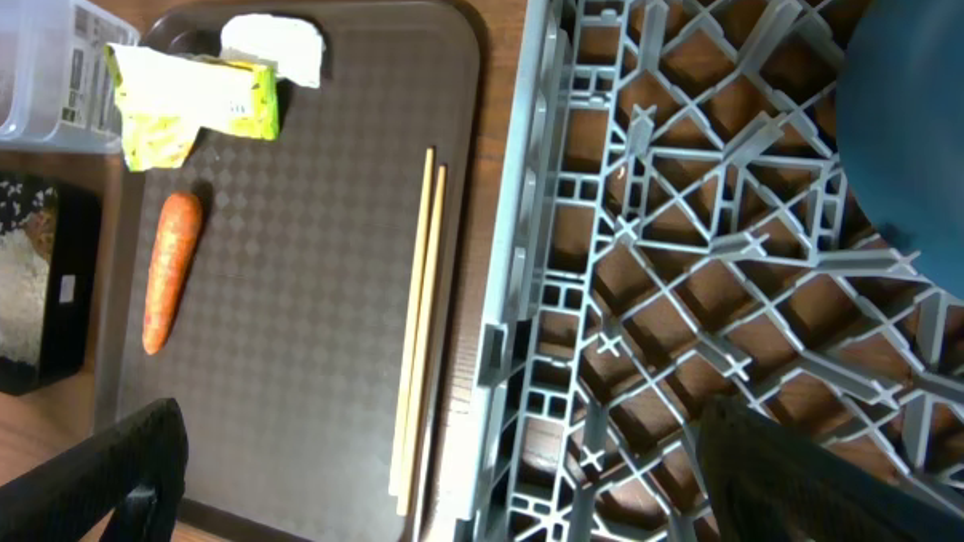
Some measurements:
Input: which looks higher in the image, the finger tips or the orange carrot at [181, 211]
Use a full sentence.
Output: The orange carrot at [181, 211] is higher in the image.
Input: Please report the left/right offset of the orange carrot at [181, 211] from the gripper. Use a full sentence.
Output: To line the gripper up with the orange carrot at [181, 211], it needs to move 8.1 inches left.
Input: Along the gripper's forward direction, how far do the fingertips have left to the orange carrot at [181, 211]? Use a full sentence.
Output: The orange carrot at [181, 211] lies ahead of the gripper tips, along the gripper axis, by 11.7 inches.
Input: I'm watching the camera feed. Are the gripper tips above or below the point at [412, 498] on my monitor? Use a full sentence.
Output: The gripper tips appear above the point at [412, 498] in the shot.
